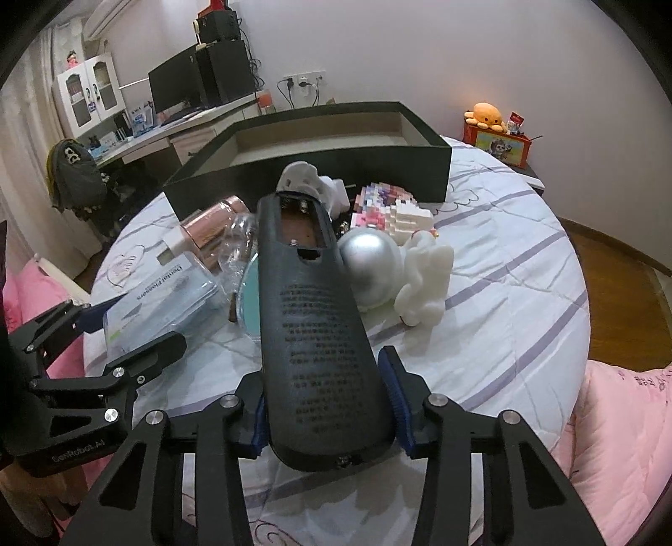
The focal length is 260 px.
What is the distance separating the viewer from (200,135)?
3.074ft

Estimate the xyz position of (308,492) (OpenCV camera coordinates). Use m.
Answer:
(-0.010, 0.092, 0.090)

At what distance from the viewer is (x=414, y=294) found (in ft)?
0.393

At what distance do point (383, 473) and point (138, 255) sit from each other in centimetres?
30.0

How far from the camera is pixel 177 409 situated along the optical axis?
0.122 m

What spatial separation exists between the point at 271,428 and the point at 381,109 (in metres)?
0.436

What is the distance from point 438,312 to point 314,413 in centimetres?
7.9

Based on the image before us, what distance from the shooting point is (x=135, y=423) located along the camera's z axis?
0.114 m

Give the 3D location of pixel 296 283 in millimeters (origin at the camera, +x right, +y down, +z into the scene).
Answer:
(-14, -2, 107)

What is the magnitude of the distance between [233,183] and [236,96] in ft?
4.194

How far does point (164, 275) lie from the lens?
0.151 metres

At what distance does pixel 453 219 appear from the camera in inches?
7.96

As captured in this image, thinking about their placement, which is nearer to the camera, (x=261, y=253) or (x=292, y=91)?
(x=261, y=253)

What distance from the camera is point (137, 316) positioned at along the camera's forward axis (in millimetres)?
138

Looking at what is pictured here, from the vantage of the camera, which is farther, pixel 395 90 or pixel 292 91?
pixel 292 91

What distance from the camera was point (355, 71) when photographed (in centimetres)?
98.9

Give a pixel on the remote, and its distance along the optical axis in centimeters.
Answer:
(313, 319), 9.9 centimeters
